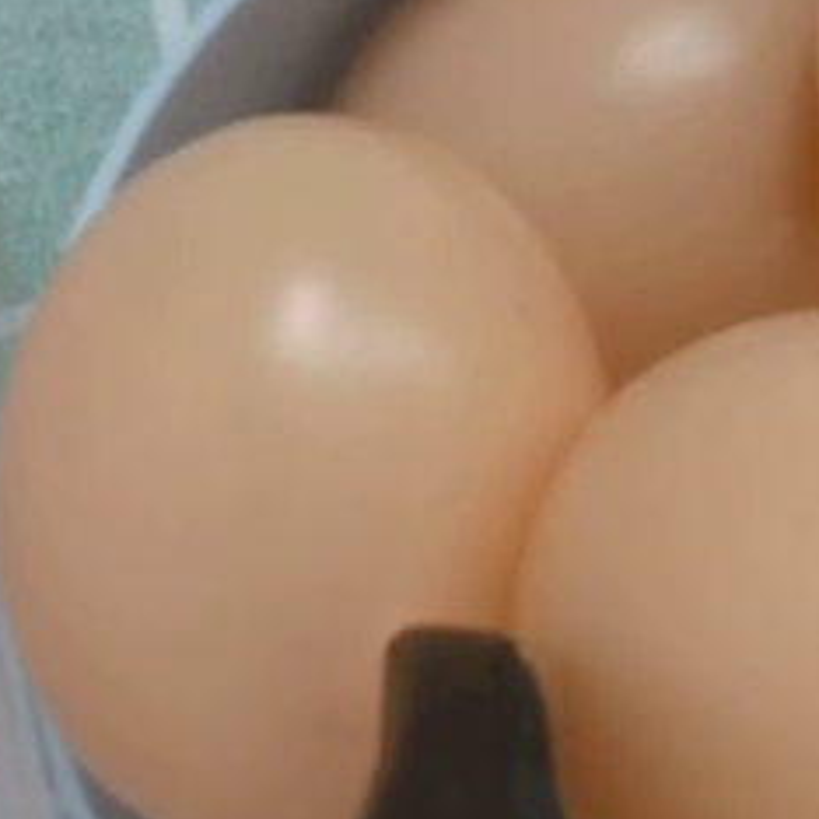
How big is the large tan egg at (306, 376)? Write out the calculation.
True size ≈ 5.1 cm
Endpoints: (122, 798), (410, 141)
Size in the image = √((410 − 122)² + (798 − 141)²) = 717 px
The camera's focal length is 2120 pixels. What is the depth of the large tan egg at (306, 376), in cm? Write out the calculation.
Depth = focal length × true size ÷ size in the image = 2120 × 5.1 ÷ 717 = 15.1 cm
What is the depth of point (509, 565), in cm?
14.0
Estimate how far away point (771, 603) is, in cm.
11.7
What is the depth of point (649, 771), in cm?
12.2
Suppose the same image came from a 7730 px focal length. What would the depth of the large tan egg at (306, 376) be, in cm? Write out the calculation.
Depth = focal length × true size ÷ size in the image = 7730 × 5.1 ÷ 717 = 55.0 cm
